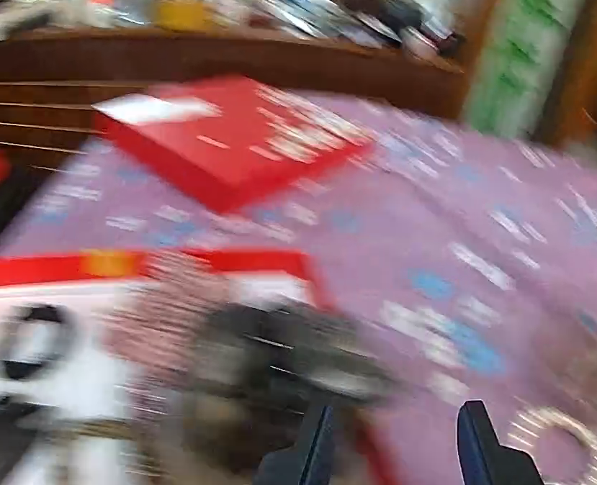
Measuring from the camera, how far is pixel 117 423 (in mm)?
199

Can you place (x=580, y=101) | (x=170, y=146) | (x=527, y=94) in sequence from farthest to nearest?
(x=527, y=94) → (x=580, y=101) → (x=170, y=146)

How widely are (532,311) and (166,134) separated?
38.1 cm

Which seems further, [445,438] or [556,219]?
[556,219]

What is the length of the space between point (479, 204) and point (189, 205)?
316 mm

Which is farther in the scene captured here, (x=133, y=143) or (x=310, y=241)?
(x=133, y=143)

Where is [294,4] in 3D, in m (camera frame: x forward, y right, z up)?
(0.833, -0.034, 0.496)

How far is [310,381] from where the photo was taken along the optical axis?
0.195 m

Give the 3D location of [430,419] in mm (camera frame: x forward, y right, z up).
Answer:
(236, 75, -104)

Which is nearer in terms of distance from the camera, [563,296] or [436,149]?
[563,296]

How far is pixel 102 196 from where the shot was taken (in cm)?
39.1

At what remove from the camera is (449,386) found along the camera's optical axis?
25.8 centimetres

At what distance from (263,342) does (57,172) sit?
3.122ft

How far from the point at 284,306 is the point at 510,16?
93.0 centimetres

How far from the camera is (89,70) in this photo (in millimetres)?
791

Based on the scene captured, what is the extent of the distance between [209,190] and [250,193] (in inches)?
1.45

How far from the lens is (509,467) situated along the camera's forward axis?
74 mm

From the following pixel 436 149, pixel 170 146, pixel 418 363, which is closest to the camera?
pixel 418 363

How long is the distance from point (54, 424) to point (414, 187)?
41.6cm

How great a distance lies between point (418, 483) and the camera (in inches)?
7.91

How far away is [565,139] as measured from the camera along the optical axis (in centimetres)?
82.5

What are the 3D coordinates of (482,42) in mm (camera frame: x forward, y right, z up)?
(747, 333, 402)

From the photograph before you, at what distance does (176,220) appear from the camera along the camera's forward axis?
0.376 meters
